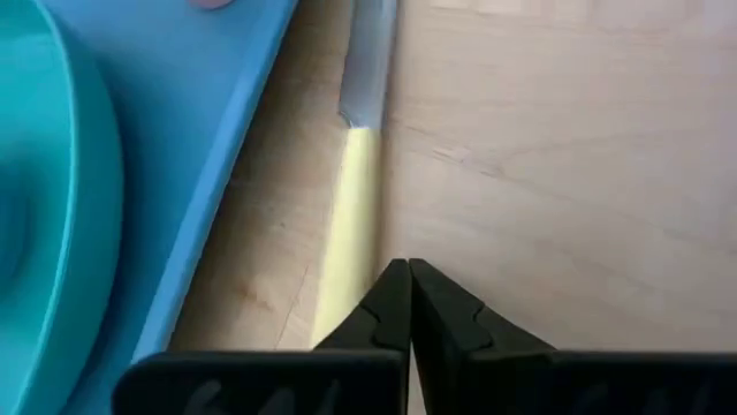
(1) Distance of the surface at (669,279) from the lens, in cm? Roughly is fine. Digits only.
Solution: 8
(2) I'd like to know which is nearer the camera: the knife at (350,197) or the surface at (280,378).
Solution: surface at (280,378)
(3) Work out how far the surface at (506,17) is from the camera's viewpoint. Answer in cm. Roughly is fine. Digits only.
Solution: 10
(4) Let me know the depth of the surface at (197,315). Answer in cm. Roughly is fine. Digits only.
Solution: 13
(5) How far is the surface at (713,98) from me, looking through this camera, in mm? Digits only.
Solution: 82
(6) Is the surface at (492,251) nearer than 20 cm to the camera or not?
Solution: yes
